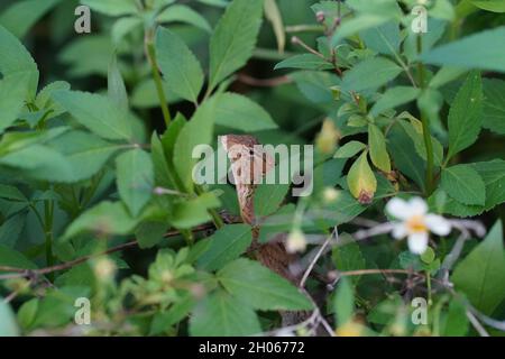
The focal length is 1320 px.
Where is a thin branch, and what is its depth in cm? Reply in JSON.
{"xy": [318, 256], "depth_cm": 68.8}
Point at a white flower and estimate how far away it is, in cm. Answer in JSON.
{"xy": [415, 222], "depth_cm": 62.8}
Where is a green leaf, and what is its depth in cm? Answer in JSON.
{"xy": [260, 286], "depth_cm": 65.0}
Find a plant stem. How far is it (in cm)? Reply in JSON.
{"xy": [425, 126], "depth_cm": 69.5}
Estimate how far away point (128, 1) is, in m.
0.648
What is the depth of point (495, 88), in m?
0.773
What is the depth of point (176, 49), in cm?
69.4
